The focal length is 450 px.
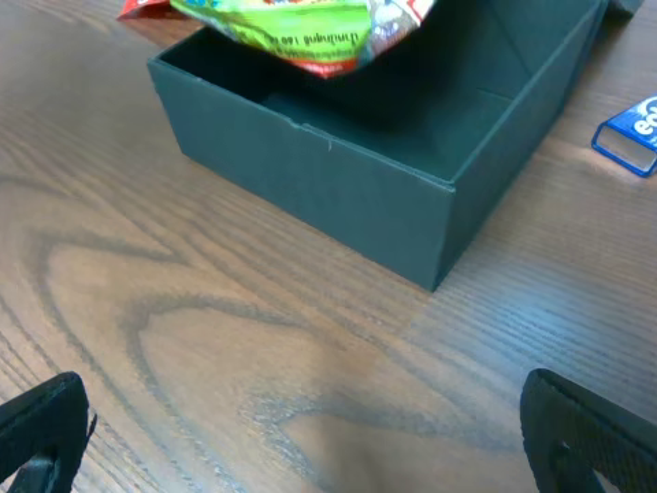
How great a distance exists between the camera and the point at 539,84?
22.3cm

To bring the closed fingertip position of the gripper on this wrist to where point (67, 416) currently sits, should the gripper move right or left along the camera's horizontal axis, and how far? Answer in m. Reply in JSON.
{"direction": "left", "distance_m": 0.047}

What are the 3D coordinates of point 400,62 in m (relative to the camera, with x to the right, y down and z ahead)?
(0.057, -0.149, 0.362)

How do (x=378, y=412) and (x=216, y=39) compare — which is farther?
(x=216, y=39)

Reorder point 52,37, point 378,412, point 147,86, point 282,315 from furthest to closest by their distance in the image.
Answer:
point 52,37
point 147,86
point 282,315
point 378,412

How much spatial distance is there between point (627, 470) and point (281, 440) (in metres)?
0.16

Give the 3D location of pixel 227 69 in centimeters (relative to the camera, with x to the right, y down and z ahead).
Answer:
(-7.0, -12.3, 30.2)

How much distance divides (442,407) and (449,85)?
0.806ft

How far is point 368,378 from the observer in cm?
21.4

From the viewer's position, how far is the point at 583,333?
0.731 ft

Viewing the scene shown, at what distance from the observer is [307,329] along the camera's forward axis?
23.1 cm

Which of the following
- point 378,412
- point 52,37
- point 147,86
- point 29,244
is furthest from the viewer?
point 52,37

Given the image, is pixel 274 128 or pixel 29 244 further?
pixel 29 244

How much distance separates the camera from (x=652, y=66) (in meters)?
0.35

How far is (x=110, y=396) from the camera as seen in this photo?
8.39 inches

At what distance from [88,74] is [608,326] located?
451 millimetres

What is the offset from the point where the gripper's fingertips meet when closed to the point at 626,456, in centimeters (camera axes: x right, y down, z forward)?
(5.0, -0.4, -2.8)

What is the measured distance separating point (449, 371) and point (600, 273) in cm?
10.1

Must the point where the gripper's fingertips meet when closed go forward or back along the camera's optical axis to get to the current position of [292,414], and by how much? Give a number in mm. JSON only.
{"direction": "forward", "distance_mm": 110}

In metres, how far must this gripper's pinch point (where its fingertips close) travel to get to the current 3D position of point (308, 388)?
0.12

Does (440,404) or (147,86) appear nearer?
(440,404)

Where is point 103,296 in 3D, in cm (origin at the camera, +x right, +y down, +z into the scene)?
(-13.1, 2.9, 25.0)

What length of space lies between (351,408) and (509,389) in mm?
73

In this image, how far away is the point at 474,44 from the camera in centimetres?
31.8

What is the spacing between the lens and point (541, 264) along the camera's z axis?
0.25 meters

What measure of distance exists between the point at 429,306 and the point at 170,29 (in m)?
0.39

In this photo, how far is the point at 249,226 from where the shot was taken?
275 mm
